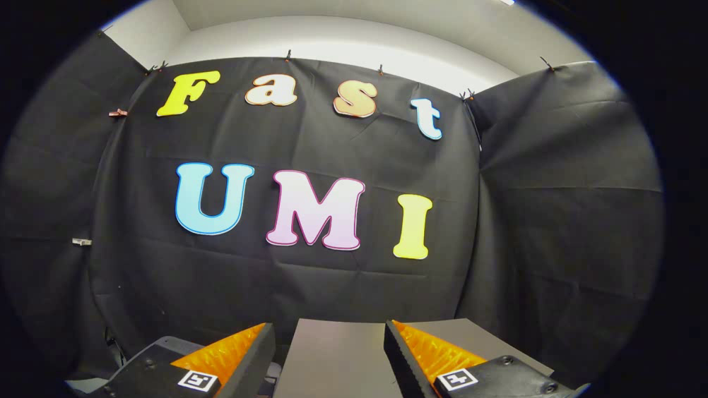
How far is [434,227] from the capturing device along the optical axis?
3.063ft

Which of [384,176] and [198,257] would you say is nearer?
[198,257]

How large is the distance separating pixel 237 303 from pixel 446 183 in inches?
40.87

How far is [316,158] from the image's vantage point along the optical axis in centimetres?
89.0

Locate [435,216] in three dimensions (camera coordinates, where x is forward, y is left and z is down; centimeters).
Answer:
(94.7, -35.0, 7.6)

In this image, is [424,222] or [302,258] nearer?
[302,258]

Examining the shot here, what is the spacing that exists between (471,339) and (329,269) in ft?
1.924

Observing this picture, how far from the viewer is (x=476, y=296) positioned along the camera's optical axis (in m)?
0.809

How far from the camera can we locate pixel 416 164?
0.990 metres

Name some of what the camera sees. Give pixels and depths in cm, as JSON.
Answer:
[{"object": "washing machine", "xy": [338, 389], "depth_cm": 18.3}]

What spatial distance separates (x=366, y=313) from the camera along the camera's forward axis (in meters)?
0.802

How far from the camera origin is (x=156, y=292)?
1.971 ft

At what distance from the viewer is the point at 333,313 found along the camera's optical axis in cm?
77.3

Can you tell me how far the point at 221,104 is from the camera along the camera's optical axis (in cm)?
84.0

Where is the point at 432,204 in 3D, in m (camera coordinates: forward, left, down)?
(0.958, -0.339, 0.022)

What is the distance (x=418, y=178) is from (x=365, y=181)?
0.243m

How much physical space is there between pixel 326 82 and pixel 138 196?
1033mm
